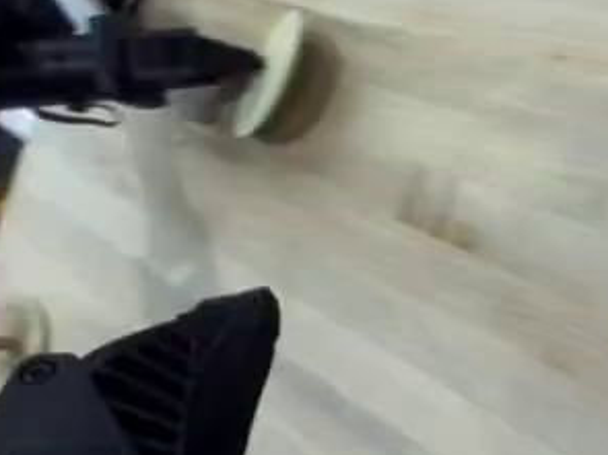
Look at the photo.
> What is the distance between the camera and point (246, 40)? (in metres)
Looks like 0.712 m.
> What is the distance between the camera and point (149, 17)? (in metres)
Looks like 0.822 m.
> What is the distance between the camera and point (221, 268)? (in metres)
Looks like 0.684 m.
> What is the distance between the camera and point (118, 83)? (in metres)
Looks like 0.640 m.
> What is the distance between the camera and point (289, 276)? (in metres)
Looks like 0.625 m.
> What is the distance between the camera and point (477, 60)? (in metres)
Looks like 0.534 m.
